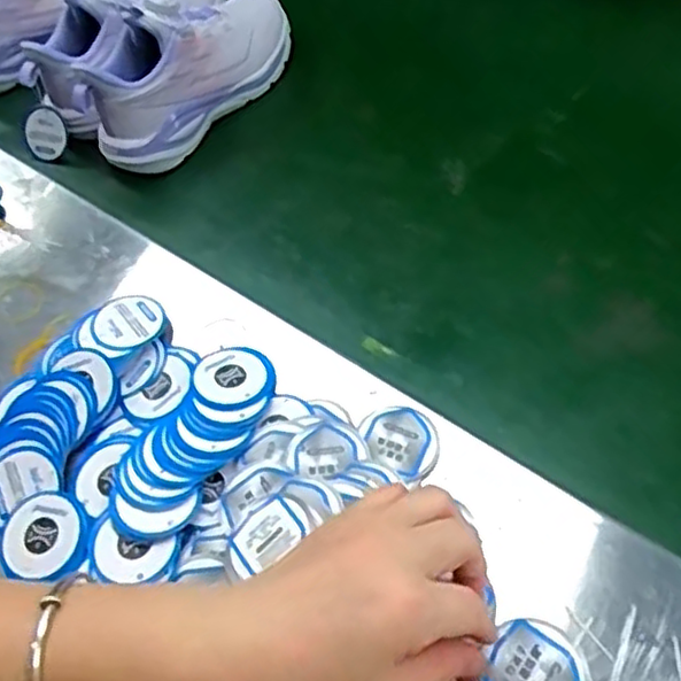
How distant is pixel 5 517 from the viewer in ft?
1.456

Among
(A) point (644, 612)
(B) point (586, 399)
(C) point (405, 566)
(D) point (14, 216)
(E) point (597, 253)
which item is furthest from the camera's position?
(D) point (14, 216)

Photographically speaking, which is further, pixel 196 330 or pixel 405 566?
pixel 196 330

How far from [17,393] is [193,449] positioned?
0.408 ft

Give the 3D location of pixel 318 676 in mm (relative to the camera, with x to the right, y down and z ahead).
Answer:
(-9, 129, 309)

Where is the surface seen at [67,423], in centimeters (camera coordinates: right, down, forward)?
(-16.8, 5.0, 46.8)

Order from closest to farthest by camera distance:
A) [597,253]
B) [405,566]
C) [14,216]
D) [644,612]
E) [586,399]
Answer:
[405,566] < [644,612] < [586,399] < [597,253] < [14,216]

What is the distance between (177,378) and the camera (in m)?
0.484

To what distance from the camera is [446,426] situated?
45.2 cm

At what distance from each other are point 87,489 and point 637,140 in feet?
1.547

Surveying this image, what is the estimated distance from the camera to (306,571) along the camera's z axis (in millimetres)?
331

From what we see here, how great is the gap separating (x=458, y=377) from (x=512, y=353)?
0.038m

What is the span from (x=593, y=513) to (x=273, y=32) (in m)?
0.469

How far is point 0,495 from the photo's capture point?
17.68 inches

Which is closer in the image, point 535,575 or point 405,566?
point 405,566

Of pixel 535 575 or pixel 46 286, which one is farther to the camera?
pixel 46 286

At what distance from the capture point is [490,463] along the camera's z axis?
43.5 cm

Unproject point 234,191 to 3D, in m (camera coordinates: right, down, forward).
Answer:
(-0.087, -0.123, 0.609)

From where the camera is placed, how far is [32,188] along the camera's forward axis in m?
0.592

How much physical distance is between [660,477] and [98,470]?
0.325 meters

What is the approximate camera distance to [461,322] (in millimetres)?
507

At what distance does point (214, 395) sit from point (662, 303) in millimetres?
290

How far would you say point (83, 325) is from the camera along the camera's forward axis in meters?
0.491
